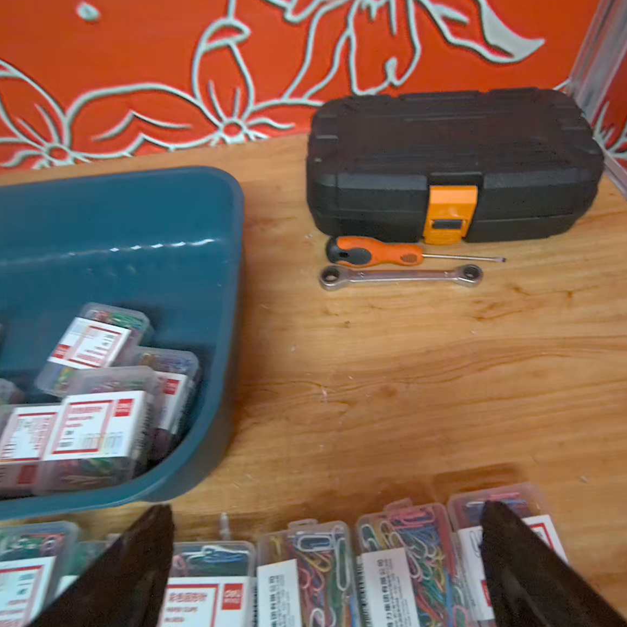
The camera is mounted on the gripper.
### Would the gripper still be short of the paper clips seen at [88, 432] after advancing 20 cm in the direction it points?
No

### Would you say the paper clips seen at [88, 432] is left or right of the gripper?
Should be left.

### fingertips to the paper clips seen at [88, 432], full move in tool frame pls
Move 13.7 cm to the left, 6.0 cm down and 9.3 cm forward.

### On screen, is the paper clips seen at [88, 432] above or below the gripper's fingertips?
The paper clips seen at [88, 432] appears above the gripper's fingertips in the image.

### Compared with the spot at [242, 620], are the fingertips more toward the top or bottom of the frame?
The fingertips are closer to the top edge than the spot at [242, 620].

